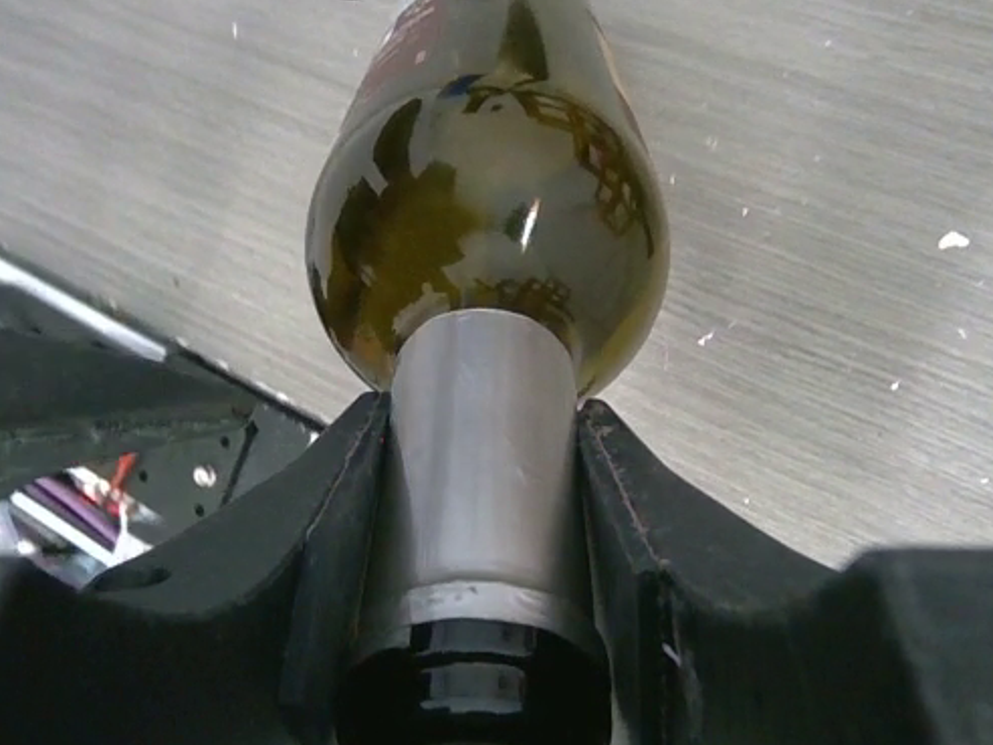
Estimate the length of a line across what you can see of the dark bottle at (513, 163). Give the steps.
Physical size ≈ 6.2 cm
Endpoints: (329, 160), (650, 166)
Apparent size = sqrt((650 - 329)^2 + (166 - 160)^2) = 321 px
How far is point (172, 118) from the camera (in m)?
0.48
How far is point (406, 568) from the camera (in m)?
0.11
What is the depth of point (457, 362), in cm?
13.0
